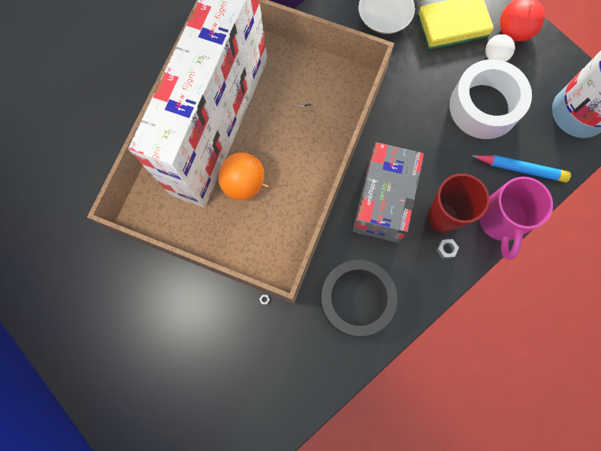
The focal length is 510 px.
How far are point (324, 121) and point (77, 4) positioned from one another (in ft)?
1.526

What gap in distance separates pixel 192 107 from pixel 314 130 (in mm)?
246

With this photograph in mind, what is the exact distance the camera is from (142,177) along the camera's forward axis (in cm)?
77.7

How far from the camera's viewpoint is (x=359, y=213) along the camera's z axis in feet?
2.254

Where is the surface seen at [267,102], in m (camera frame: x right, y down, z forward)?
(-0.053, -0.194, 0.803)

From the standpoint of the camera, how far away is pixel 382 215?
68.6cm

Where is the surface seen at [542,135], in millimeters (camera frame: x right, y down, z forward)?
(375, -139, 787)

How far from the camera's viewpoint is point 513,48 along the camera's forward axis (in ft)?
2.570

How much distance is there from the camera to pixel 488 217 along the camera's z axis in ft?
2.363

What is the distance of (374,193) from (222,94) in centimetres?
24.1

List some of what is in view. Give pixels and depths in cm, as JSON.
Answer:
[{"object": "nut", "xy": [451, 244], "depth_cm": 73.9}, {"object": "marker", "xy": [526, 167], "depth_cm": 75.9}, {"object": "cup", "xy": [458, 203], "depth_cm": 73.6}, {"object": "box", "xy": [388, 192], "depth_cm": 69.3}]

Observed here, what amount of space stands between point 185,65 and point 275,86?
0.742 ft

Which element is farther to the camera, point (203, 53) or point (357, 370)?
point (357, 370)

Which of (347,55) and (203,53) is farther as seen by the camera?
(347,55)

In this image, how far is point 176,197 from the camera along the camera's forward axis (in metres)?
0.762

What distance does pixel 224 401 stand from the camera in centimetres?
70.3

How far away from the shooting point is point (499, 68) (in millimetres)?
761

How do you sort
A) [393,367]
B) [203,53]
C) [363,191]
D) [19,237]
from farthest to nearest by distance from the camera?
[393,367]
[19,237]
[363,191]
[203,53]
